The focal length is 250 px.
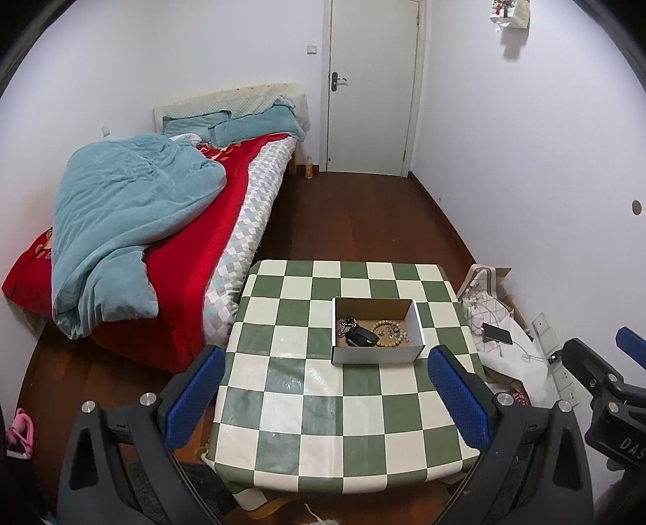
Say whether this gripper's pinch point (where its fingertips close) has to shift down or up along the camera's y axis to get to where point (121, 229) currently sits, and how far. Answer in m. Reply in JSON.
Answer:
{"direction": "up", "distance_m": 0.159}

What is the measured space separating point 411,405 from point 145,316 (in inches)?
24.09

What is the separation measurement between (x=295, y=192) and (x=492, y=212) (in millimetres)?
1496

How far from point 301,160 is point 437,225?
1.419 m

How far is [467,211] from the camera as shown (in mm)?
1358

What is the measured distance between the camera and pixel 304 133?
1844mm

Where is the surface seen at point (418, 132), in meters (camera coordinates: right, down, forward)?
(0.896, -1.364, 1.988)

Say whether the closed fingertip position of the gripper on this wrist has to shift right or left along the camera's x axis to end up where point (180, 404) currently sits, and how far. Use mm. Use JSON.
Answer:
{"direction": "left", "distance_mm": 51}

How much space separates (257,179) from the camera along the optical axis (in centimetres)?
105.6

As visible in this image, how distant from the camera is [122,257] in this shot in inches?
18.60

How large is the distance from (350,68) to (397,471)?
2483 millimetres

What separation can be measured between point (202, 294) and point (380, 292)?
0.436m

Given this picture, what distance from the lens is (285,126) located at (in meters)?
1.696

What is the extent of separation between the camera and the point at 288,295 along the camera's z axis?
0.597m

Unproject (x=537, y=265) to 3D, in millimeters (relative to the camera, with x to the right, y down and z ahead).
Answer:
(903, -35, 765)

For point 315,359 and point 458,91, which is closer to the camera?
point 315,359

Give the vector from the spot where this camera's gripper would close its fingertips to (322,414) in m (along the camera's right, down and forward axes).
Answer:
(-0.005, 0.217, 0.260)

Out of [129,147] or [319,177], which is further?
[319,177]

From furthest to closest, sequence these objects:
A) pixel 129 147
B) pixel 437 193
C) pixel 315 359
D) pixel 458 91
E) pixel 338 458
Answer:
pixel 437 193
pixel 458 91
pixel 129 147
pixel 315 359
pixel 338 458

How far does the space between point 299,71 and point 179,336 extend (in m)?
2.206

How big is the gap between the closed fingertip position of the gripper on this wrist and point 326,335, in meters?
0.398

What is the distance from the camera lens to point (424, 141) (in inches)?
73.72

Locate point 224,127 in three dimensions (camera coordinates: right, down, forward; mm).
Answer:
(-828, -1200, 1654)

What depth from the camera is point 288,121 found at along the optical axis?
1.714m

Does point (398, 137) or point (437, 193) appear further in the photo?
point (398, 137)

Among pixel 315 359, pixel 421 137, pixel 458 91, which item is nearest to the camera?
pixel 315 359

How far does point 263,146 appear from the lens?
1.454m
